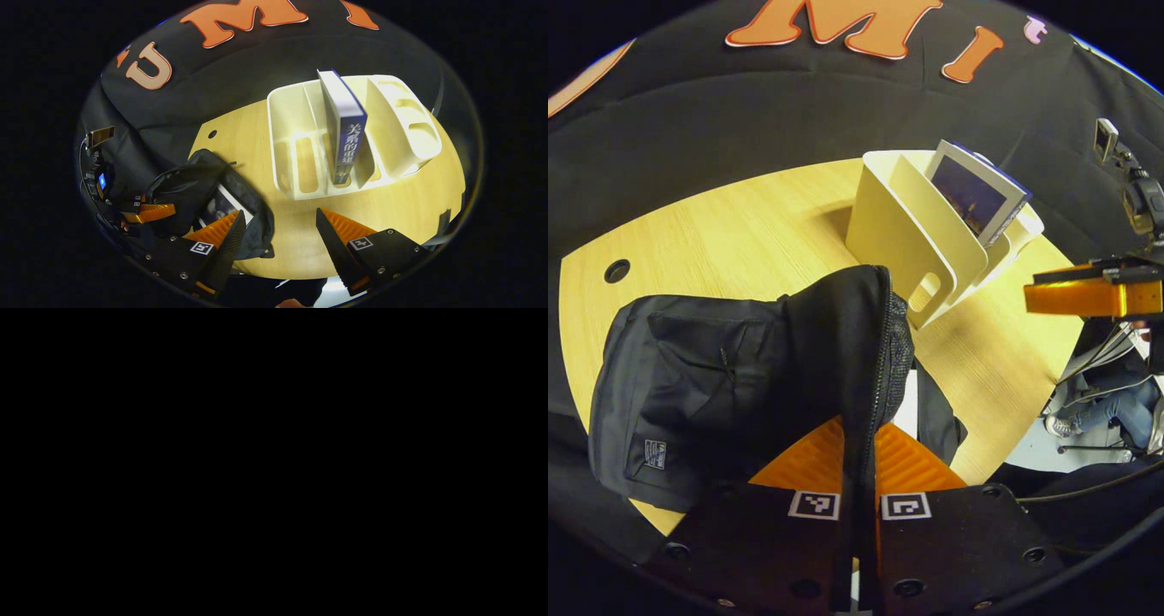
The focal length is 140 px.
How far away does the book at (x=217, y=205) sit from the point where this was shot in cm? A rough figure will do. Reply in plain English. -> It's roughly 33 cm from the lens.
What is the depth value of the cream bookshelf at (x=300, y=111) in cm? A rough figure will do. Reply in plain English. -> Maybe 33 cm.
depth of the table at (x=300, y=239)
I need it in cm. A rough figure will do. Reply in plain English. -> Its depth is about 26 cm.
